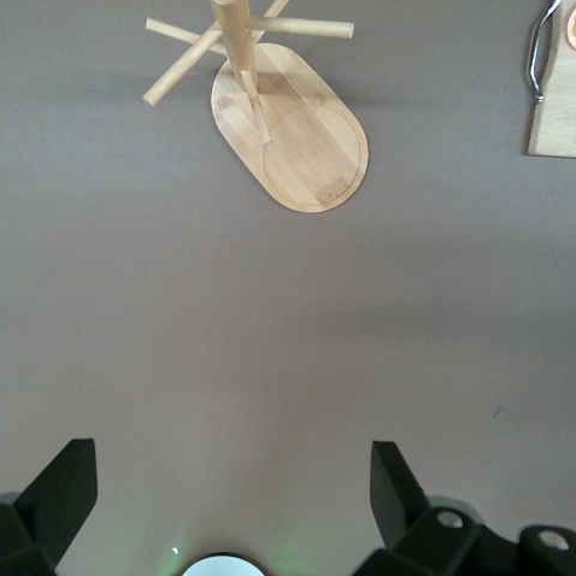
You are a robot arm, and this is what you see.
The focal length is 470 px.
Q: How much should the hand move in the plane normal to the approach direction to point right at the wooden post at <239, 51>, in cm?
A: Move the gripper 1.0cm left and 24.2cm up.
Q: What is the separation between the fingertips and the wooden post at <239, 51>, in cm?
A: It measures 34.4cm.
